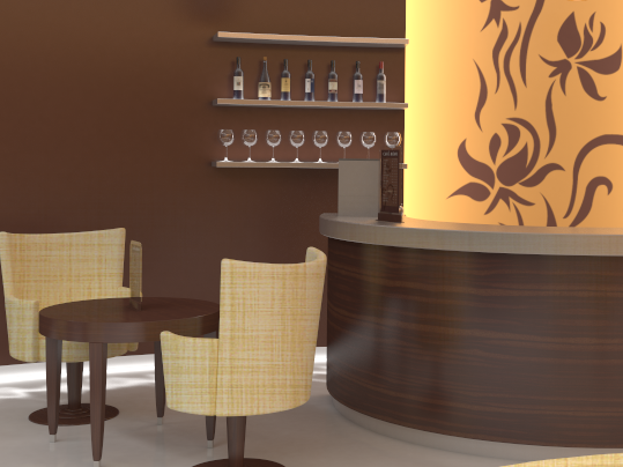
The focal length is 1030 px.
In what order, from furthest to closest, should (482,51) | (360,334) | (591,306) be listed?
(482,51), (360,334), (591,306)

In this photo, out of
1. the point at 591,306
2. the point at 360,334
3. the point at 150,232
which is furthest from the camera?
the point at 150,232

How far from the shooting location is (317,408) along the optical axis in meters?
6.00

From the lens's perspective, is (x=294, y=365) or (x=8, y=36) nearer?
(x=294, y=365)

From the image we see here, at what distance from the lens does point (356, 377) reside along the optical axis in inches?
218

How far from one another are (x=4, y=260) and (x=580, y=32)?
4.58 metres

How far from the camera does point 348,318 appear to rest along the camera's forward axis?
5.62 metres

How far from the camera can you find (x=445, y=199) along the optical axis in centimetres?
806

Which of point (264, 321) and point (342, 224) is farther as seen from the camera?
point (342, 224)

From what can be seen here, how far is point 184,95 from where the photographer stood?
7.08 meters

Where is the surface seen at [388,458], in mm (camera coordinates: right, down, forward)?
(376, 1078, 4996)

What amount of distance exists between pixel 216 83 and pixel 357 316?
236cm

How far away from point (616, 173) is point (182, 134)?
334cm

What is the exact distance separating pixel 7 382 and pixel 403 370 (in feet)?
9.39

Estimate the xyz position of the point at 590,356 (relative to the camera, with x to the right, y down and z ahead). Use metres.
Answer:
(1.31, 0.58, 4.77)

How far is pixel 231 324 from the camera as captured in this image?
4.35 metres

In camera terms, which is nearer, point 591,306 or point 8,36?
point 591,306

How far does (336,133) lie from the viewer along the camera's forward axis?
23.5ft

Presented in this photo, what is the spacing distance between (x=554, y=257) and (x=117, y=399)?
2.87 m

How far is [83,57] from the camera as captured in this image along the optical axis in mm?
6849

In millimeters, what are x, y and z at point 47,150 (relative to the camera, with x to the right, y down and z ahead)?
(-1695, -541, 6810)

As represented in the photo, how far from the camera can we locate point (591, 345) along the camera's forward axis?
15.6 feet

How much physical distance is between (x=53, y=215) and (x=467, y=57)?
11.0 ft
